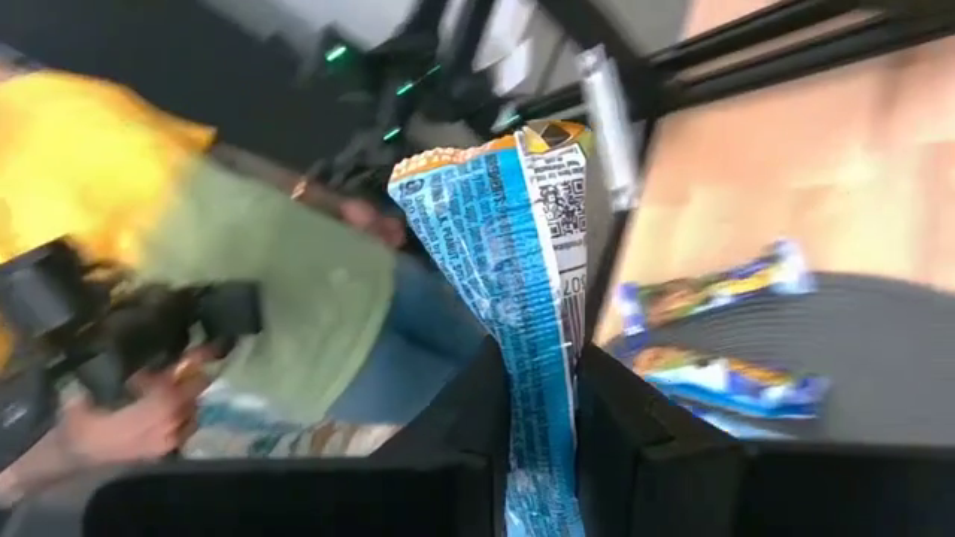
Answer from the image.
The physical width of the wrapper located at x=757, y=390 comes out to 3.3 cm.
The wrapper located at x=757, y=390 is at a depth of 29.2 cm.
